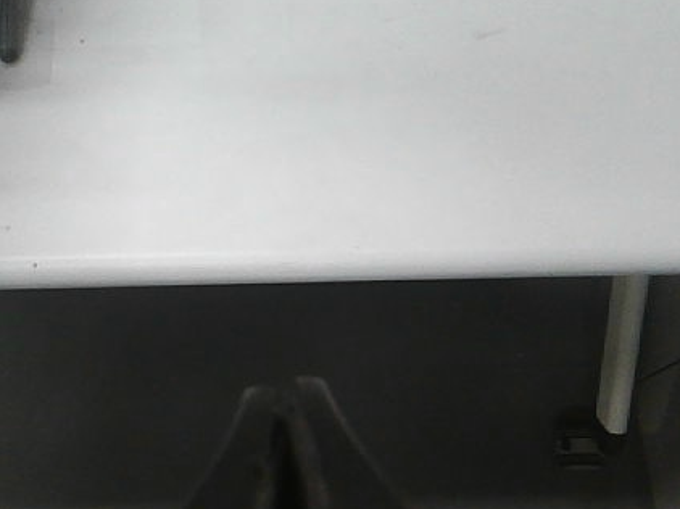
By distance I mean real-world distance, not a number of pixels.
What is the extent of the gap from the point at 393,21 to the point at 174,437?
0.739 metres

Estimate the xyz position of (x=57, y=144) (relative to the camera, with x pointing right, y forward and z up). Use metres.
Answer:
(-0.137, 0.376, 0.054)

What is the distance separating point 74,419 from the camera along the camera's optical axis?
1.013 m

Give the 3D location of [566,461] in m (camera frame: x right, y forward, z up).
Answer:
(0.279, 1.028, -0.257)

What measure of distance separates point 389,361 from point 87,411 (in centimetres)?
39.7

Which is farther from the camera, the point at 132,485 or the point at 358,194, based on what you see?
the point at 132,485

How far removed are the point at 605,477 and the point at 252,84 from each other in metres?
0.812

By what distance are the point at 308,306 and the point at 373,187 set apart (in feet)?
2.276

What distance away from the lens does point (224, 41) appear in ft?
1.324

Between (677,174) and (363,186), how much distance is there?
0.487 ft

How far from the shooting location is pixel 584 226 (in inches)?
14.89

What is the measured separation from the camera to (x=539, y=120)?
1.303 feet

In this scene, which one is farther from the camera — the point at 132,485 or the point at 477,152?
the point at 132,485

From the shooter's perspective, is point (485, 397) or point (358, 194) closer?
point (358, 194)

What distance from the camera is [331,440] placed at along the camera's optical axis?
9.3cm

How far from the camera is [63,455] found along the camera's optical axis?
100.2 cm

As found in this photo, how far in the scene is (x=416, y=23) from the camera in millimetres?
414

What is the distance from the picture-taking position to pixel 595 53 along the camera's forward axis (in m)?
0.413

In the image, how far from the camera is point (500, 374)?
105.8cm

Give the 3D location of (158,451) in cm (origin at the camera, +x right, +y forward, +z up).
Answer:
(-23.2, 100.9, -25.2)

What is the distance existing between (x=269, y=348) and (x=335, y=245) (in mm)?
693
